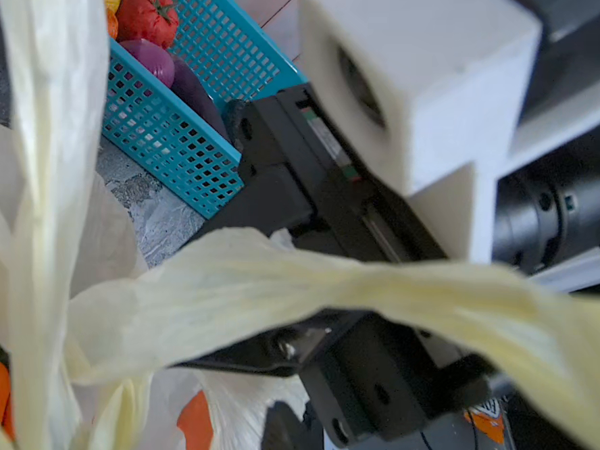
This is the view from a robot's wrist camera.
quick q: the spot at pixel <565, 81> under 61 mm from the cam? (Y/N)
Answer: N
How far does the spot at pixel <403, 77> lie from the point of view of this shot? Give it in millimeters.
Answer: 68 mm
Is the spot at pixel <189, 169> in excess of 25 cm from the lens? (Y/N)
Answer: Y
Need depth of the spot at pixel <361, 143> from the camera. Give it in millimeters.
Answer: 87 mm
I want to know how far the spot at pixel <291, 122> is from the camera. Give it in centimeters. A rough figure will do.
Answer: 15 cm
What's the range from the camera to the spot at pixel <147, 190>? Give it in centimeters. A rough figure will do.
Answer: 44 cm
